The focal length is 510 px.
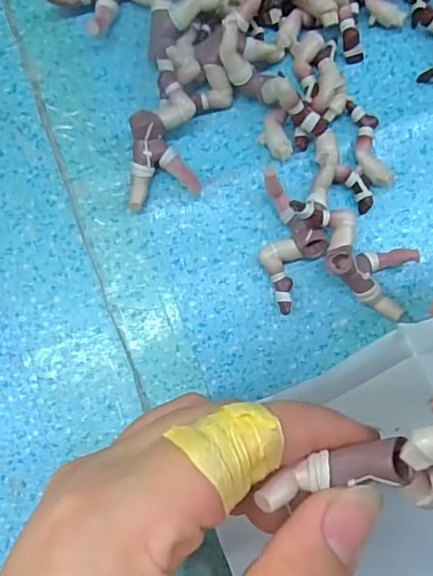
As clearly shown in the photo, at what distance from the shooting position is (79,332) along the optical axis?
0.199 m

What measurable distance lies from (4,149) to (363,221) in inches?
5.85

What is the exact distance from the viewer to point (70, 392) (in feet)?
0.646

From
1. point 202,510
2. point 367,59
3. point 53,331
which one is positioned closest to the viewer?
point 202,510

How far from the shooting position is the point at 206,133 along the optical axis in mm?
212

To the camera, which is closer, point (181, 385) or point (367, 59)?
point (181, 385)

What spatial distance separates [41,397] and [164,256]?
2.81 inches

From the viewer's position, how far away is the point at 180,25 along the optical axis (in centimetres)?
19.9

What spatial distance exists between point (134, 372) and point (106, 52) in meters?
0.133

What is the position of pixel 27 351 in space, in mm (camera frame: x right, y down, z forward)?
(-73, 25, 198)

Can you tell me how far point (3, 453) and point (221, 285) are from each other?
0.341 ft

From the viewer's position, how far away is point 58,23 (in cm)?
21.4

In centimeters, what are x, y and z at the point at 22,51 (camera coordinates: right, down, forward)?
(-8.0, -9.8, 21.1)

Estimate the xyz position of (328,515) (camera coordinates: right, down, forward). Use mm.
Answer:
(25, 51, 116)

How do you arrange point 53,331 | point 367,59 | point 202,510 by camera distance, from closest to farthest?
1. point 202,510
2. point 53,331
3. point 367,59

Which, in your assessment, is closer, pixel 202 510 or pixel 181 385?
pixel 202 510

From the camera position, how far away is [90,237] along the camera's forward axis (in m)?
0.203

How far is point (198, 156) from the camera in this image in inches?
8.26

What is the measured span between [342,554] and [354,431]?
2.8cm

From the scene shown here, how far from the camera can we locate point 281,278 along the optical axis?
0.199 m

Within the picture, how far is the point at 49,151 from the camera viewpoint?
0.207 meters

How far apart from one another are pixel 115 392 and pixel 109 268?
0.158ft

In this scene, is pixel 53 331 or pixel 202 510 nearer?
pixel 202 510
